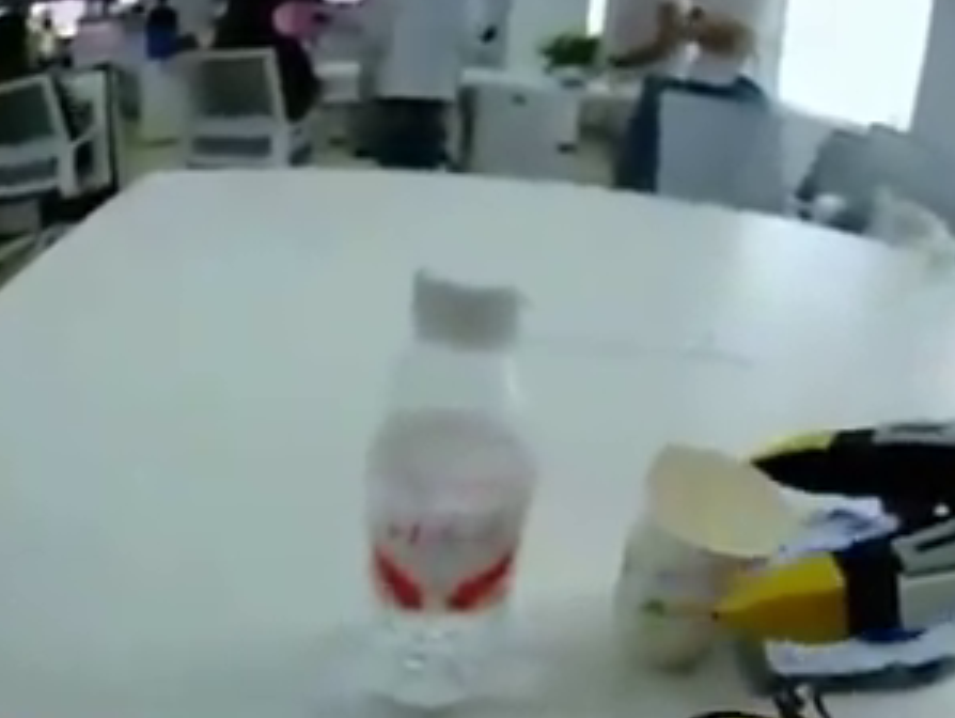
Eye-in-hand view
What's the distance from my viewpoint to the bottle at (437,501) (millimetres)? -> ~204 mm
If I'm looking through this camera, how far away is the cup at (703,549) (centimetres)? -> ~24 cm
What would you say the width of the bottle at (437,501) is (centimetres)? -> ~5 cm
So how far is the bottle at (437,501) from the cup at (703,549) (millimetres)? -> ~114 mm
